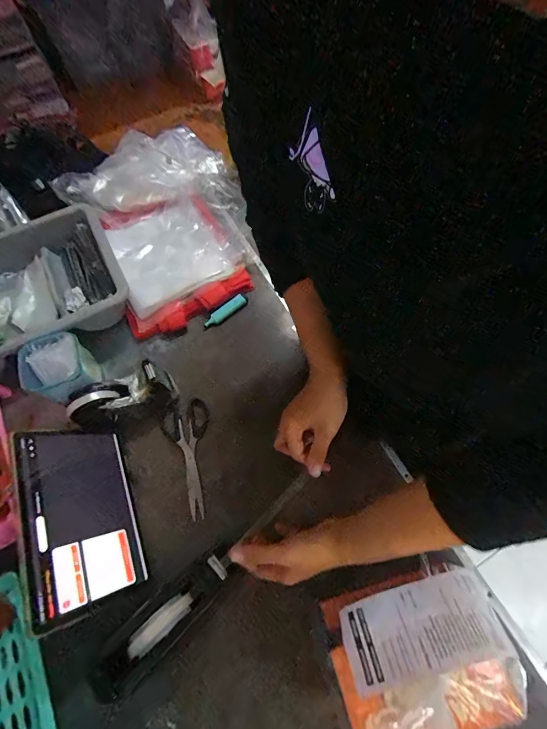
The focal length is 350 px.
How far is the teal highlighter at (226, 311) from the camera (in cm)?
71.5
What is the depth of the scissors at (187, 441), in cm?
60.3
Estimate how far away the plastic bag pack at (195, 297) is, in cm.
76.2
